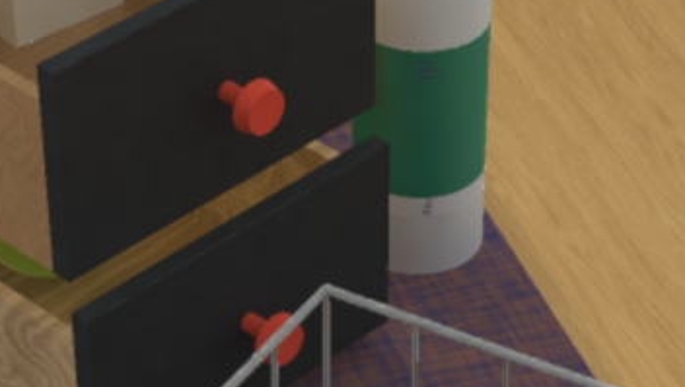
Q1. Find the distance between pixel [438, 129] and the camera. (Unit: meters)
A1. 1.48m

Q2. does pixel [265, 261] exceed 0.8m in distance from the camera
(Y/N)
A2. Y

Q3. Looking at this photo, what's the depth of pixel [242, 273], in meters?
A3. 1.35m

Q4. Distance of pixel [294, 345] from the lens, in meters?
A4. 1.36m

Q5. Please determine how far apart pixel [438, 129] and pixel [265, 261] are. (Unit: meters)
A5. 0.16m

